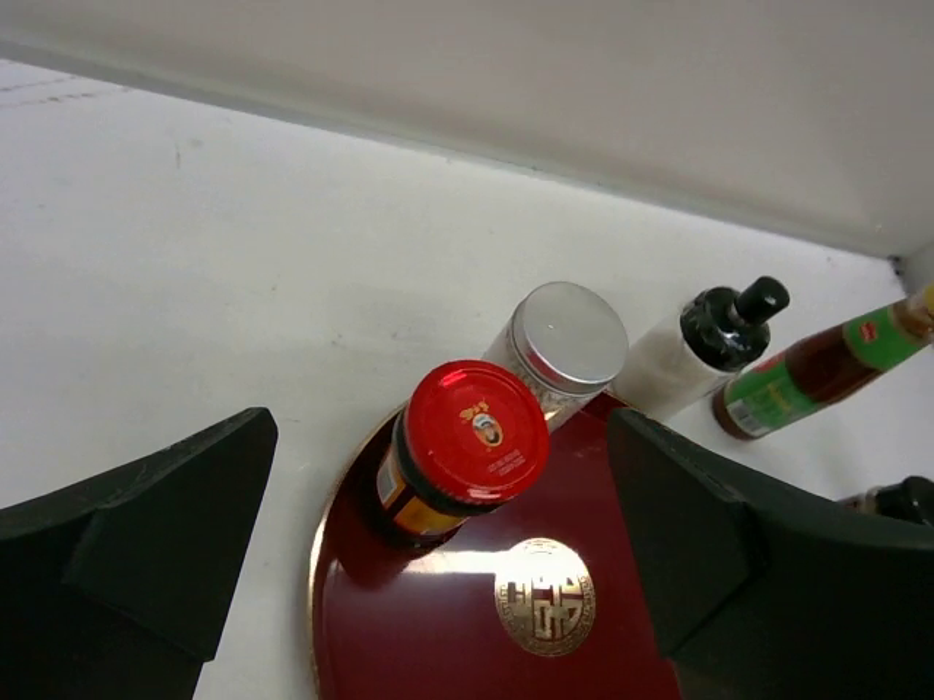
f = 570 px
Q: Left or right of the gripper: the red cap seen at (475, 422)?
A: Right
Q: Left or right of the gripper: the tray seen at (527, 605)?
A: Right
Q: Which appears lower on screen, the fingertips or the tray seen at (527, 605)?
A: The tray seen at (527, 605)
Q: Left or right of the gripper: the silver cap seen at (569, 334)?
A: Right
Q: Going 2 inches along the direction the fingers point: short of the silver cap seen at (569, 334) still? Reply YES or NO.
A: YES
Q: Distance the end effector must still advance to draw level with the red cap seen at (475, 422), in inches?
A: 2 inches
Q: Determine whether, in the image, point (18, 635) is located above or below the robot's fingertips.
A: Below
